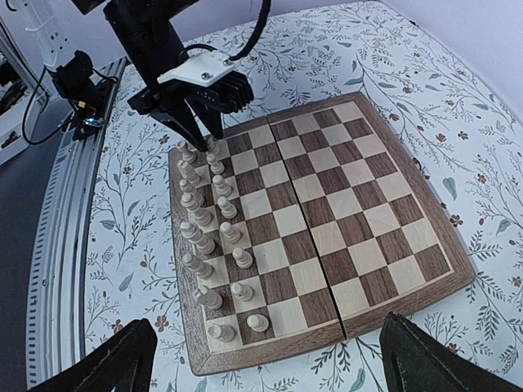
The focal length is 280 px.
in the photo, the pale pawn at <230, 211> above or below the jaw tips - above
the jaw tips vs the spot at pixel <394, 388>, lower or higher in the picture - higher
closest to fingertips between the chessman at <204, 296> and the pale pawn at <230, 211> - the chessman
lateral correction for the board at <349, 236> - right
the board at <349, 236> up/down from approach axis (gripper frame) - down by 6.0 cm
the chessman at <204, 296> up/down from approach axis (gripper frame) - down by 9.5 cm
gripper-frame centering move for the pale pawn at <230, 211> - left by 3.4 cm / down by 5.3 cm
